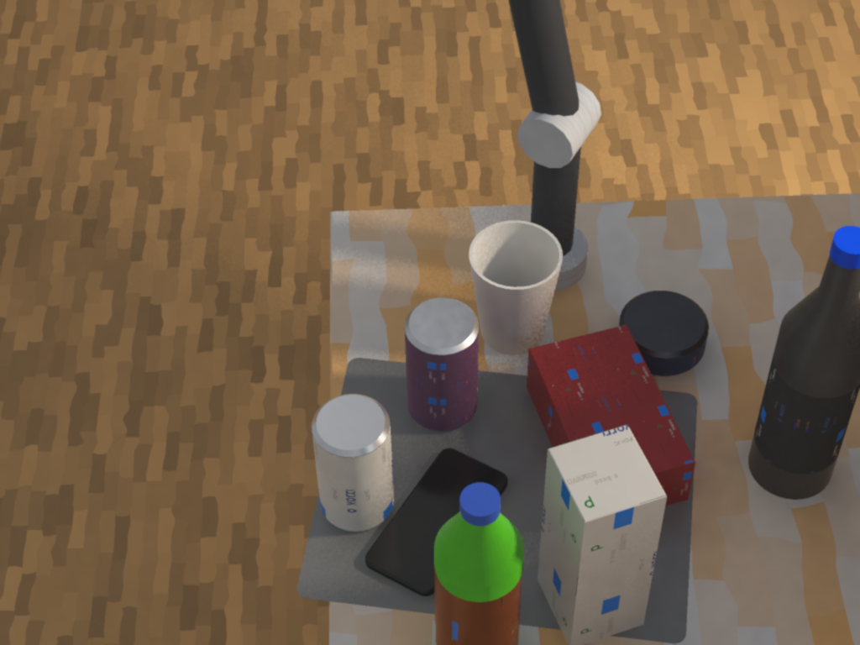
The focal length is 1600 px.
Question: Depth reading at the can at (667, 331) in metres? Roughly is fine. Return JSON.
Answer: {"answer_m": 1.5}

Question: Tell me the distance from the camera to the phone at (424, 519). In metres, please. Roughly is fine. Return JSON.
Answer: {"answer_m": 1.4}

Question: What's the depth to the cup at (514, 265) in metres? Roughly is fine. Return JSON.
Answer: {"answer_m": 1.5}

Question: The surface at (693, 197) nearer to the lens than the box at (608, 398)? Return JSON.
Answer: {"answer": false}

